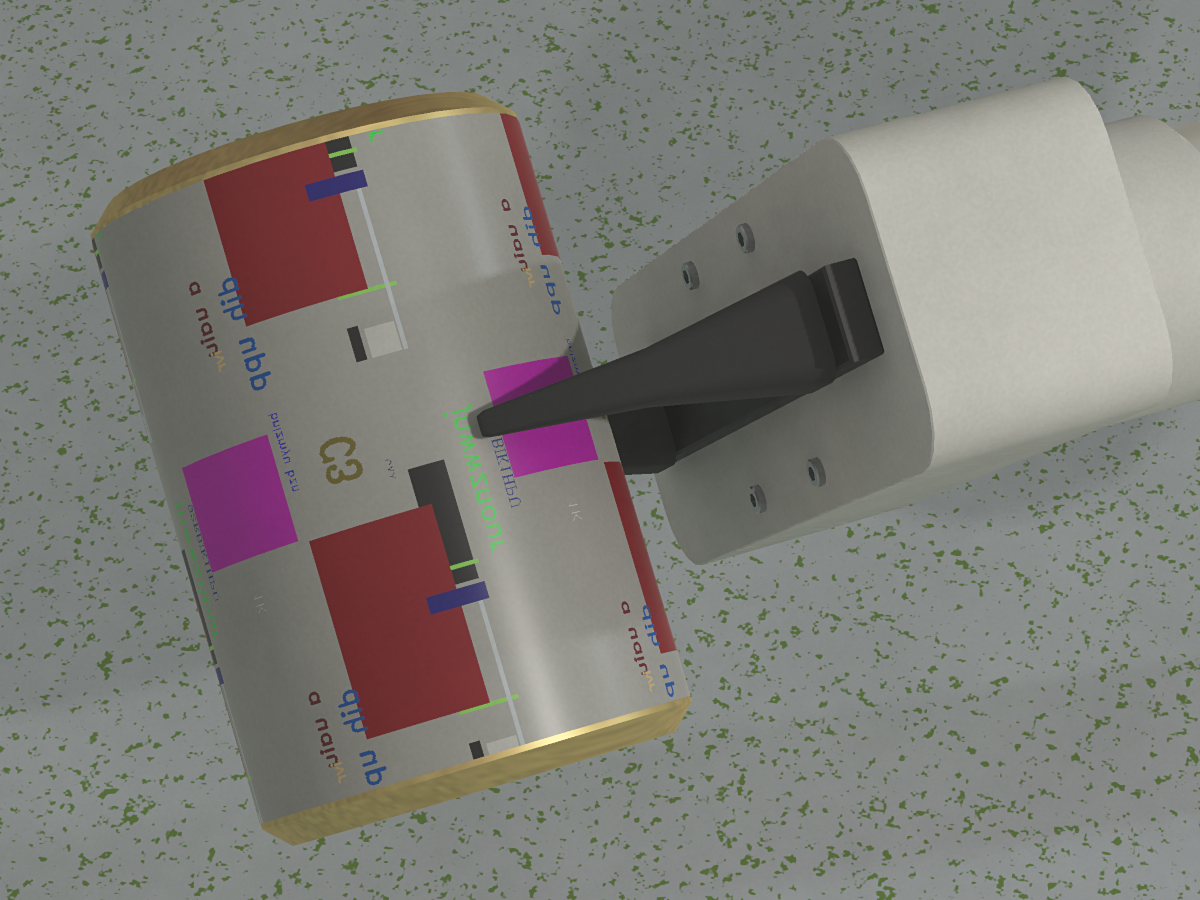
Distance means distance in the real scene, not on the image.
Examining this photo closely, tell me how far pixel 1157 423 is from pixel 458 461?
0.437 meters

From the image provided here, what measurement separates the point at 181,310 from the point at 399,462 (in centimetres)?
4.4

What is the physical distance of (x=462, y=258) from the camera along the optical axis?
635mm

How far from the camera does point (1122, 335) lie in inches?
24.33

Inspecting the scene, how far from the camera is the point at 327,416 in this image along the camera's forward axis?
626mm

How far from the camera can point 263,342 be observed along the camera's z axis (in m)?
0.629

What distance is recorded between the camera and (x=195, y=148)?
1125mm

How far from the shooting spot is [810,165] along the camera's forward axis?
0.630 m

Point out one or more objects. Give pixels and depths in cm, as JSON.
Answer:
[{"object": "can", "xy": [373, 468], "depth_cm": 62.6}]

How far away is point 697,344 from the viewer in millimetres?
626

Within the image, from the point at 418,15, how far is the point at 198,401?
1.758 ft

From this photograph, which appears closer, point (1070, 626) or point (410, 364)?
point (410, 364)

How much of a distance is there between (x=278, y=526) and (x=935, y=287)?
0.362 ft

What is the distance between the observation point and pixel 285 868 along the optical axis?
0.949 metres

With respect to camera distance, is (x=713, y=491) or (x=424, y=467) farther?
(x=713, y=491)

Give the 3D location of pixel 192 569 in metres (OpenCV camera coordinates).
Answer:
(-0.066, 0.019, 0.650)

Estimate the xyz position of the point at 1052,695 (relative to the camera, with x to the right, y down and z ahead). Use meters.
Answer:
(0.110, 0.060, 0.972)

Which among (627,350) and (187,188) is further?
(627,350)
